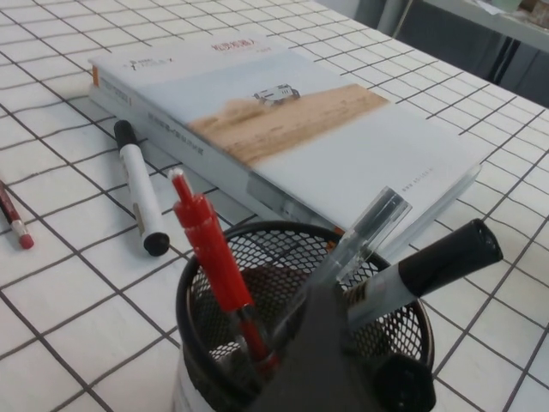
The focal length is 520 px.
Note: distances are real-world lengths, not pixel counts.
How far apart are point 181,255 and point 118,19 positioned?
0.388 meters

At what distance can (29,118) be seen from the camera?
408mm

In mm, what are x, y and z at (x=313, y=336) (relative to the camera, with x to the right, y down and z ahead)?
(7, 20, 86)

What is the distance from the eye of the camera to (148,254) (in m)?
0.322

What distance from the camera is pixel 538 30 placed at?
1084 millimetres

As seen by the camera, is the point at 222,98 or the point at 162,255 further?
the point at 222,98

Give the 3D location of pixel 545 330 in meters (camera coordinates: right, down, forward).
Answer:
(0.182, 0.077, 0.345)

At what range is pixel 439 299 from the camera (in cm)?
34.5

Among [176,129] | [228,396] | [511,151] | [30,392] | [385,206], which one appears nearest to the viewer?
[228,396]

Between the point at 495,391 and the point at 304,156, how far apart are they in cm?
19.7

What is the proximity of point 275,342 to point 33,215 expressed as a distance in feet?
0.680

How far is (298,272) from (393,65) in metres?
0.524

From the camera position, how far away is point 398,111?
19.21 inches

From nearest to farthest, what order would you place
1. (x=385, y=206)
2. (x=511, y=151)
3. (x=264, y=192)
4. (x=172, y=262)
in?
1. (x=385, y=206)
2. (x=172, y=262)
3. (x=264, y=192)
4. (x=511, y=151)

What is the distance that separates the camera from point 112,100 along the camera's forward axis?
1.413ft

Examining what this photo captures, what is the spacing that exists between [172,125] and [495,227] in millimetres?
272

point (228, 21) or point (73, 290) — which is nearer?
point (73, 290)

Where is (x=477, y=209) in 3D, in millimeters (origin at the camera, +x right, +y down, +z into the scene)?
(176, -3, 443)

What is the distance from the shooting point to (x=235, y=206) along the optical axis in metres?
0.378

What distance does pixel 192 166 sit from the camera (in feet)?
1.303

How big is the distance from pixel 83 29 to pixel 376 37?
1.348 feet

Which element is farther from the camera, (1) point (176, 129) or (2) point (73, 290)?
(1) point (176, 129)

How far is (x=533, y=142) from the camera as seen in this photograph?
583 millimetres
